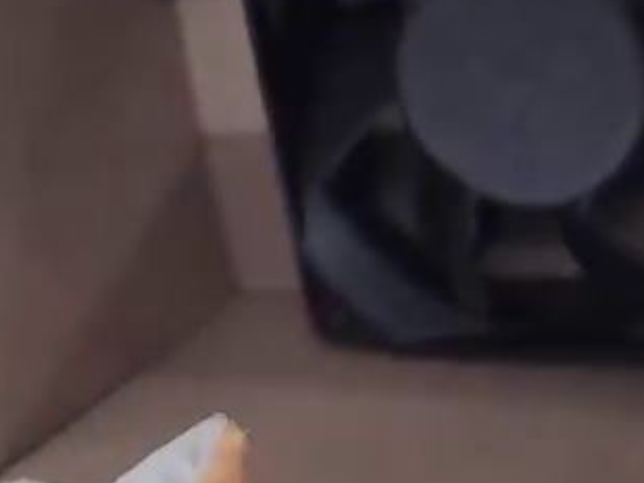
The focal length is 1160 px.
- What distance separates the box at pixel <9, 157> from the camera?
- Approx. 19.3 centimetres
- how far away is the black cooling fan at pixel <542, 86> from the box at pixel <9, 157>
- Approx. 9.1 centimetres
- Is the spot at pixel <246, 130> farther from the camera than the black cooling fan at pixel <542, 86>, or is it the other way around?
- The spot at pixel <246, 130>
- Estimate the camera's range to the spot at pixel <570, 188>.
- Approx. 17.8 centimetres
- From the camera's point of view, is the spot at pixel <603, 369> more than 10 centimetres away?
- Yes
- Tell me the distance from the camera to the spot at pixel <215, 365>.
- Approx. 21.8 centimetres
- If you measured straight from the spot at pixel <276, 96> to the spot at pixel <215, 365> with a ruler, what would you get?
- Approx. 5.4 centimetres
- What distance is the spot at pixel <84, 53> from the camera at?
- Approx. 20.9 centimetres
